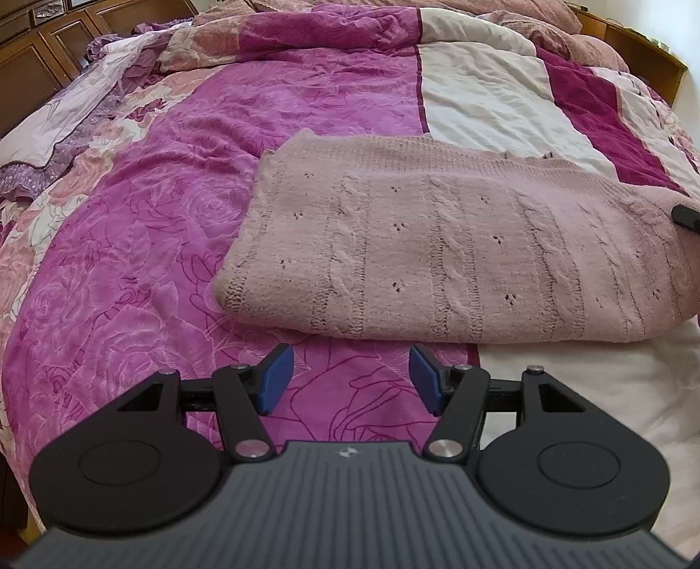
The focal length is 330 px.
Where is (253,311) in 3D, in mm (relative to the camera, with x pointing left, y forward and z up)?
(56, 183, -21)

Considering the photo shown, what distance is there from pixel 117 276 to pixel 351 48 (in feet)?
2.04

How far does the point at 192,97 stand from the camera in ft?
1.60

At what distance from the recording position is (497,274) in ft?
0.68

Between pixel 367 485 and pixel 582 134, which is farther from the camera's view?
pixel 582 134

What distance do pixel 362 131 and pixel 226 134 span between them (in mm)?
168

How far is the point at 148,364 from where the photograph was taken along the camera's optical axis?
0.607 feet

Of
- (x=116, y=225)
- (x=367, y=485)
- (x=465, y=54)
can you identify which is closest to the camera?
(x=367, y=485)

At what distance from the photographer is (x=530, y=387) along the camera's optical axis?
0.08 metres

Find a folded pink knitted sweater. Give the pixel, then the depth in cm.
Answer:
(437, 244), 22.6 cm

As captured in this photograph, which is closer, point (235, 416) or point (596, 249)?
point (235, 416)

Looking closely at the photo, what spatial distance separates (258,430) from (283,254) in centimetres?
15.0

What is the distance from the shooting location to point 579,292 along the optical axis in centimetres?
18.3

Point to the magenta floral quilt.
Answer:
(131, 263)

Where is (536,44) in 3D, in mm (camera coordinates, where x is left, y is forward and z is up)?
(-474, 580, 587)

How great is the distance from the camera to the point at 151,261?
0.24 m

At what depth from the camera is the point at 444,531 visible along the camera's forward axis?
0.125ft

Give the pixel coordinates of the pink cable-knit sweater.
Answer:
(459, 249)

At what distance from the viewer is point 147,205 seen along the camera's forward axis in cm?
28.8

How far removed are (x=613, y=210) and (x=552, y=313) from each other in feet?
0.62
